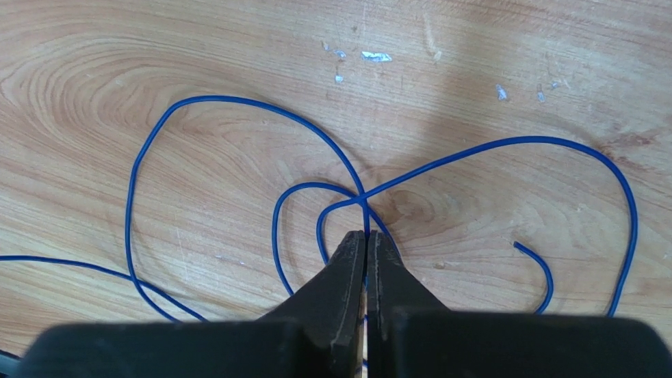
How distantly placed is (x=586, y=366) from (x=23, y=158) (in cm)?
21.8

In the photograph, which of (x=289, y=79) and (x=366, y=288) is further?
(x=289, y=79)

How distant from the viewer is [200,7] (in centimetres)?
13.9

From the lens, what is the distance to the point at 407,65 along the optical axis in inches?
5.07

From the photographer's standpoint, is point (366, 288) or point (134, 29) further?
point (134, 29)

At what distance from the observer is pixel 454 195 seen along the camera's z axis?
14.3cm

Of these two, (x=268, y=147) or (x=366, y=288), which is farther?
(x=268, y=147)

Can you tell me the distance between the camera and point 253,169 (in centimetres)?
16.0

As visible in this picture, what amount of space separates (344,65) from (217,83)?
0.145ft

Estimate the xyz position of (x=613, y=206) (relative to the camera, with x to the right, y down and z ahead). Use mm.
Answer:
(86, 5, 130)

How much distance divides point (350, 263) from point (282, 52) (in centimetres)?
6.9

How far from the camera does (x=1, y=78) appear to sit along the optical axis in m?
0.17

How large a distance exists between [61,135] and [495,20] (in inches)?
6.43

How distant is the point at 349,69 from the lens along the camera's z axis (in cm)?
13.4

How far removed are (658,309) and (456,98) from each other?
10.1 cm

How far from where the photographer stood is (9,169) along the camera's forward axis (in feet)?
0.64

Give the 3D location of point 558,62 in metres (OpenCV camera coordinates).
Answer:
(0.061, -0.035, 0.117)

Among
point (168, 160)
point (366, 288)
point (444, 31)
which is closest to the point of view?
point (366, 288)

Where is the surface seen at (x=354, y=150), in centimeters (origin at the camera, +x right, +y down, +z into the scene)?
(0.6, -1.3, 14.6)

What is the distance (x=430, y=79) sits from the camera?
12.9cm

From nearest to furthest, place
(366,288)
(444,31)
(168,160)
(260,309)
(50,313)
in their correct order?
(366,288) < (444,31) < (168,160) < (260,309) < (50,313)

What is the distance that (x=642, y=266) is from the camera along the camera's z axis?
5.35 inches

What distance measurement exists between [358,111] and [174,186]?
0.08 meters
